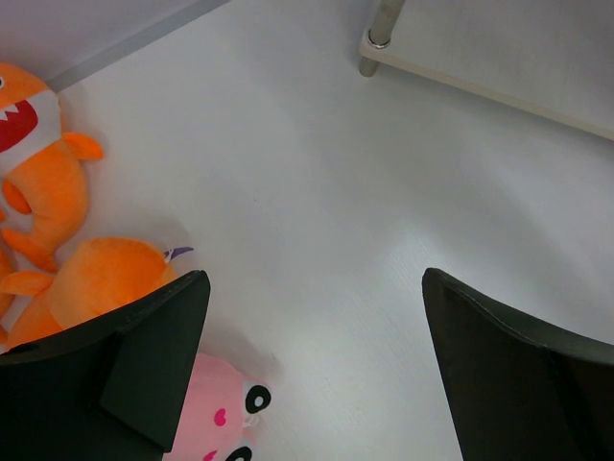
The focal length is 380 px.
forward reach from the gripper tips to the orange shark toy at (x=45, y=186) (millimetres):
210
forward distance from the fingertips along the gripper's axis to the pink plush at (x=223, y=403) (millimetres):
22
the pink plush at (x=223, y=403) L/R of the jaws:
left
